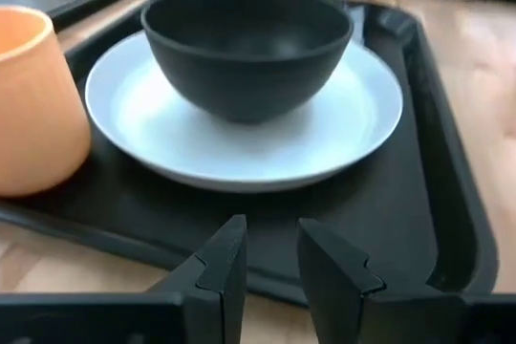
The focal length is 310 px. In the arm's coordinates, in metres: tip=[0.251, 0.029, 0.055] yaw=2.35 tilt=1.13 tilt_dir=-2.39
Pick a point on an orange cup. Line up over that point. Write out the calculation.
Orange cup: pixel (13, 134)
Where the gripper would land: (260, 293)
Gap right in the picture ≈ -0.134 m
Gap up in the picture ≈ 0.069 m
Picture right, in the arm's axes = (cos(yaw), sin(yaw)) = (cos(2.35), sin(2.35)) = (-0.703, 0.711)
Picture up, in the arm's axes = (-sin(yaw), cos(yaw)) = (-0.711, -0.703)
Move = gap right × picture right + gap up × picture up = -0.134 × (-0.703, 0.711) + 0.069 × (-0.711, -0.703) = (0.045, -0.144) m
New position = tip + move = (0.251, 0.029) + (0.045, -0.144) = (0.296, -0.115) m
Length of the move = √(0.045² + (-0.144)²) = 0.151 m
Lined up before the move (within 0.02 m)? 0.151 ≥ 0.02, so no
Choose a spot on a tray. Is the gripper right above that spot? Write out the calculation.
Tray: pixel (399, 204)
Where the gripper would land: (260, 293)
Gap right in the picture ≈ 0.087 m
Gap up in the picture ≈ 0.057 m
Picture right, in the arm's axes = (cos(yaw), sin(yaw)) = (cos(2.35), sin(2.35)) = (-0.703, 0.711)
Picture up, in the arm's axes = (-sin(yaw), cos(yaw)) = (-0.711, -0.703)
Move = gap right × picture right + gap up × picture up = 0.087 × (-0.703, 0.711) + 0.057 × (-0.711, -0.703) = (-0.102, 0.022) m
New position = tip + move = (0.251, 0.029) + (-0.102, 0.022) = (0.149, 0.051) m
Length of the move = √((-0.102)² + 0.022²) = 0.104 m
Lined up (within 0.02 m)? 0.104 ≥ 0.02, so no
